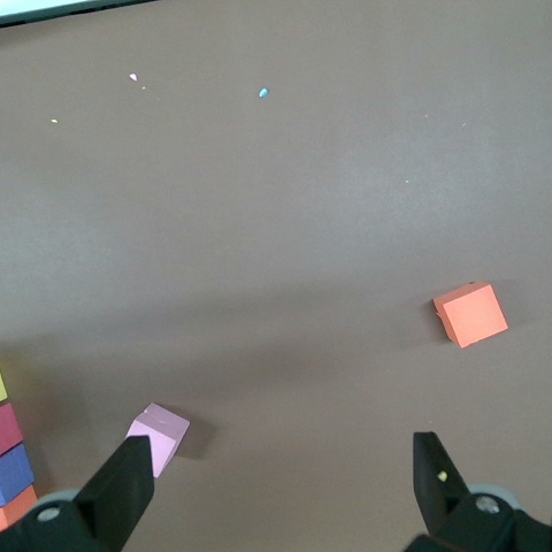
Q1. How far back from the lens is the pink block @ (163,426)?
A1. 59.2 cm, roughly.

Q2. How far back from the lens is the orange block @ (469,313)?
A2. 53.5 cm, roughly.

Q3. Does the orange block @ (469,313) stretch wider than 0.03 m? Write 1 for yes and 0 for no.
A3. 1

